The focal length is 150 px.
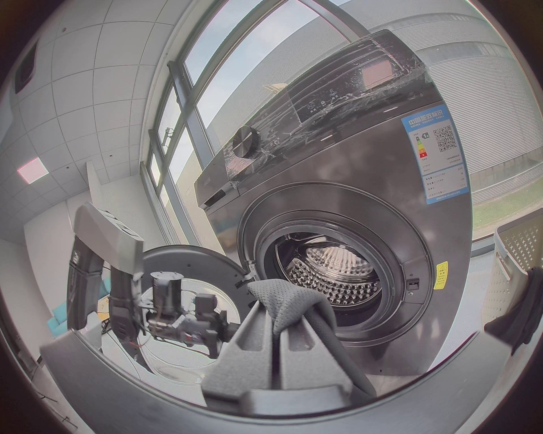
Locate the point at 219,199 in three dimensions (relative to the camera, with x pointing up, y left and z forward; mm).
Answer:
(46, 141, 382)

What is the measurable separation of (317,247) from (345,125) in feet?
1.78

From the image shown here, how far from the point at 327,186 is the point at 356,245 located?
0.11 metres

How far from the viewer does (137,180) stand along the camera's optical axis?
289.6 cm

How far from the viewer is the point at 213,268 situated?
363mm

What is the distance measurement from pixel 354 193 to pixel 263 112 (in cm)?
20.0

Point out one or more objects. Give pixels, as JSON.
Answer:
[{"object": "garment", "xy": [292, 303]}]

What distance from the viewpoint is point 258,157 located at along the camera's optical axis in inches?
9.81

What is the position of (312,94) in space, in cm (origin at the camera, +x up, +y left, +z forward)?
(17.1, -5.7, 16.4)

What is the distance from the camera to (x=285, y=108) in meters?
0.20

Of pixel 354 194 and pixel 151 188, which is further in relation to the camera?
pixel 151 188

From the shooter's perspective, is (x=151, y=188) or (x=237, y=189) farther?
(x=151, y=188)

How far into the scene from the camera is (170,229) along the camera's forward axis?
3.08m

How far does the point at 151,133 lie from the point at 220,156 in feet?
10.86

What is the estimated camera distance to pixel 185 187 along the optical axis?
2.10 metres

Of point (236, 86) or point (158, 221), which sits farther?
point (158, 221)

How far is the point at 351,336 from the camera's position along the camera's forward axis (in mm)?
285

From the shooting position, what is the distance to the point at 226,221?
401mm
